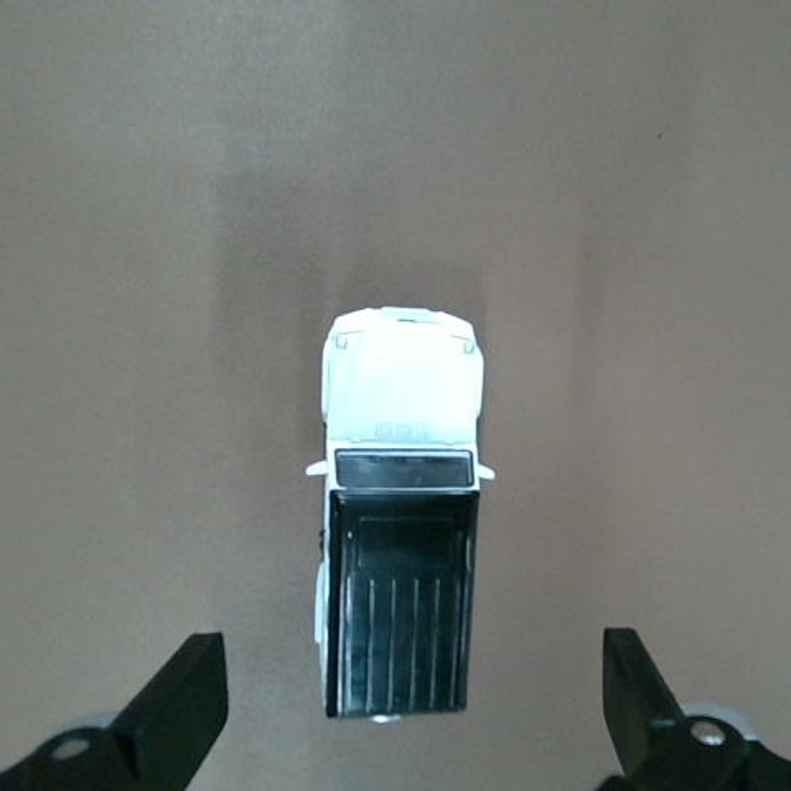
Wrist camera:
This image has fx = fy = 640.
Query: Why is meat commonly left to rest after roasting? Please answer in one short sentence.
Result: Resting helps the meat retain its juices when it is carved.
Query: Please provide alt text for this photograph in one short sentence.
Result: A white toy vehicle with a black roof rests on a plain brownish-grey surface, viewed from above.
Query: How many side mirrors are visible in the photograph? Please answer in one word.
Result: Two
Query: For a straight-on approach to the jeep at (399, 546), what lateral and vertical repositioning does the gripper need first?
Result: Adjust 0.3 inches to the left and 0.7 inches up.
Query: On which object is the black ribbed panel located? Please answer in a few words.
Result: On the white toy vehicle
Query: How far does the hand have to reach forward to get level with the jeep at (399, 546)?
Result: About 0.9 inches.
